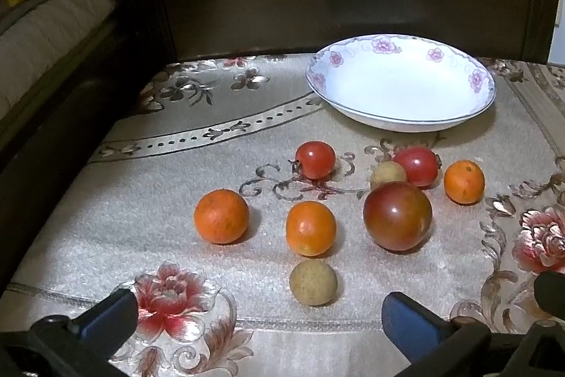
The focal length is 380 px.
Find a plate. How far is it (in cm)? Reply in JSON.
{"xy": [389, 82], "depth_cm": 35.8}
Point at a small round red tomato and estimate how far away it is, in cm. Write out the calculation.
Pixel: (315, 158)
Endpoints: (295, 160), (335, 160)
Apparent span = 335 − 295 = 40 px
True span ≈ 3.0 cm
Distance from the camera = focal length × true span ÷ apparent span = 380 × 3.0 ÷ 40 = 28.5 cm
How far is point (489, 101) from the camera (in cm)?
27.1
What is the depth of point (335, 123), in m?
0.332
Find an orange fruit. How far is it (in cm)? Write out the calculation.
Pixel: (222, 212)
Endpoints: (221, 189), (221, 244)
Apparent span = 244 − 189 = 55 px
True span ≈ 3.4 cm
Distance from the camera = focal length × true span ÷ apparent span = 380 × 3.4 ÷ 55 = 23.5 cm
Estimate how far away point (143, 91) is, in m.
0.425
